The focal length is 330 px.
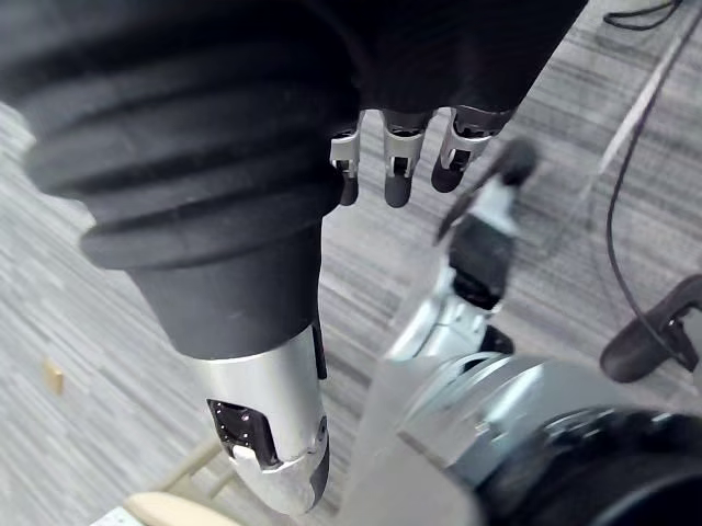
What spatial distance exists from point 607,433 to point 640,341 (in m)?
0.538

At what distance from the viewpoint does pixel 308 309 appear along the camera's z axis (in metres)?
0.070

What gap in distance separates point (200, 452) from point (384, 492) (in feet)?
1.318

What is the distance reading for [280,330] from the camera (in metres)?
0.065

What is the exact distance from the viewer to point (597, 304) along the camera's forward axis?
532 millimetres

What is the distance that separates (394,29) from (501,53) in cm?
2.4

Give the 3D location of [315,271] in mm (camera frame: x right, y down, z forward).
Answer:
(-6, -1, 68)

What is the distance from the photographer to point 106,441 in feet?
4.119

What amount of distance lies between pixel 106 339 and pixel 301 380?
51.97 inches

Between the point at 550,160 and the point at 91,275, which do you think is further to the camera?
the point at 91,275

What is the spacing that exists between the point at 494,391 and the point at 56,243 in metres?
1.447

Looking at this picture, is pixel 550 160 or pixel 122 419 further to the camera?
pixel 122 419

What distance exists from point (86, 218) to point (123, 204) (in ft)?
4.133

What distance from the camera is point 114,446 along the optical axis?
1238 mm

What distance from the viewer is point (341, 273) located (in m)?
0.711

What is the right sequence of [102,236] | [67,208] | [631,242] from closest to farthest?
[102,236] → [631,242] → [67,208]

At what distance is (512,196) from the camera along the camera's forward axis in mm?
554

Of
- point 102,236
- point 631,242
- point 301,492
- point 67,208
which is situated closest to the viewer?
point 102,236

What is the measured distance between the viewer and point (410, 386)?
210 mm

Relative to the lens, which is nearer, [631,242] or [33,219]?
[631,242]

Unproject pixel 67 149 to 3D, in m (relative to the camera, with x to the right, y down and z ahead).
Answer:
(-0.038, -0.017, 0.046)

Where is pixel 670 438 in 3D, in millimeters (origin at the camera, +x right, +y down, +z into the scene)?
(104, 52, 103)

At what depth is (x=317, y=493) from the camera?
3.84 inches
